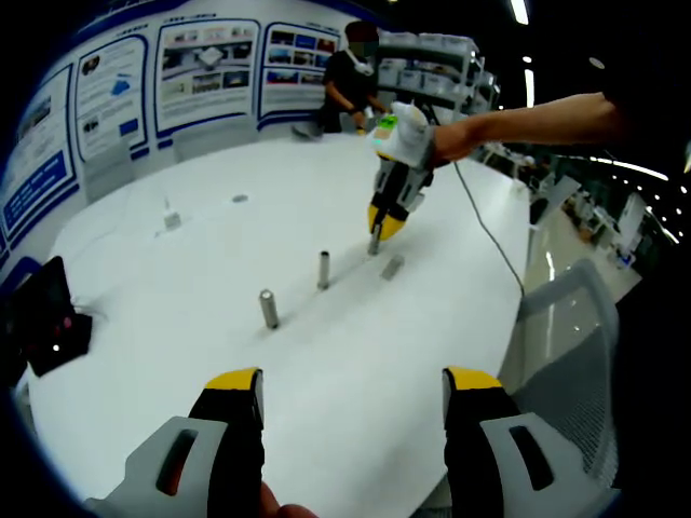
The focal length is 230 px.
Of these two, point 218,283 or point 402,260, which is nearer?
point 218,283

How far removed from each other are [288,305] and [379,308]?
0.387 feet

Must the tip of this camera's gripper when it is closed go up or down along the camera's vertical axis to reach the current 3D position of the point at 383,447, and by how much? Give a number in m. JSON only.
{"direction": "down", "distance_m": 0.115}

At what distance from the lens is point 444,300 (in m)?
0.320

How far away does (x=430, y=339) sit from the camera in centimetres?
26.7

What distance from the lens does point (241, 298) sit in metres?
0.279

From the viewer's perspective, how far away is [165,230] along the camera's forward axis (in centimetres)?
36.4

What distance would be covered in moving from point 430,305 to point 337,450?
0.741ft

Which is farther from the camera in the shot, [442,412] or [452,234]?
[452,234]

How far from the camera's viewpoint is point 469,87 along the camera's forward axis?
1949mm

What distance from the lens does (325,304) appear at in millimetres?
291

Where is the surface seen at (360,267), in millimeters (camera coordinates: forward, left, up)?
(354, -17, -4)

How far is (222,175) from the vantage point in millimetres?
596

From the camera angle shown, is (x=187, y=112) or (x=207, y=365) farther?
(x=187, y=112)

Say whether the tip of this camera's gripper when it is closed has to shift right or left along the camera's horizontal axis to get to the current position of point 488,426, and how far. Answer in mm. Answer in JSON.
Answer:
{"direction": "right", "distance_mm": 43}

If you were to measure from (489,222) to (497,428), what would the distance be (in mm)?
649

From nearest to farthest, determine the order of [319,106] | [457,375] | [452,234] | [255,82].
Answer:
[457,375] < [452,234] < [255,82] < [319,106]

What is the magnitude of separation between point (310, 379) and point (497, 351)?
250 mm

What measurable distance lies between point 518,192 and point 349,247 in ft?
3.486

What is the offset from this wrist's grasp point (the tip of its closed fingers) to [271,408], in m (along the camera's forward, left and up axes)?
(0.067, 0.079, -0.082)

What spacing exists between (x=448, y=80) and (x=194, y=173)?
250.8cm

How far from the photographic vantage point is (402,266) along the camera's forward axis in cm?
36.8

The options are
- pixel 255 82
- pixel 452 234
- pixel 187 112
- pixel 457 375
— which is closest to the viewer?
pixel 457 375

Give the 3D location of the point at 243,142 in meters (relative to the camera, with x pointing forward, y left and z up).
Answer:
(0.918, 0.513, 0.591)

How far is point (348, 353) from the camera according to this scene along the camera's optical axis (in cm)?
24.3

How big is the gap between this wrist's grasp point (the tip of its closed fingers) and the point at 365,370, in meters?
0.128

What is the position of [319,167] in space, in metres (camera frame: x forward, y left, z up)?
(0.691, 0.097, 0.313)
